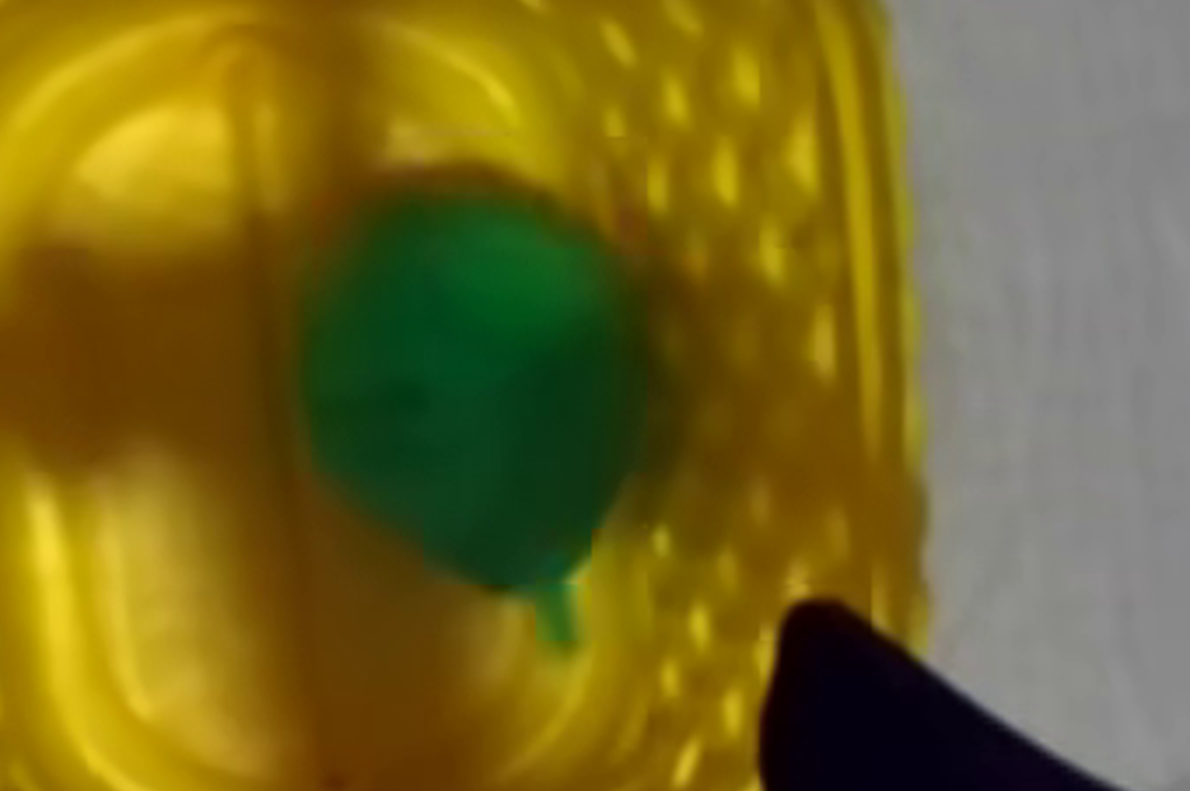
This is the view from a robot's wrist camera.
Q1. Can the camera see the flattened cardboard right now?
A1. No

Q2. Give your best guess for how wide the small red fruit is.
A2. I don't see any small red fruit in this image.

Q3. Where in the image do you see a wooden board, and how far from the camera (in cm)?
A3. I don't see any wooden board in this image.

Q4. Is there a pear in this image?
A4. Yes

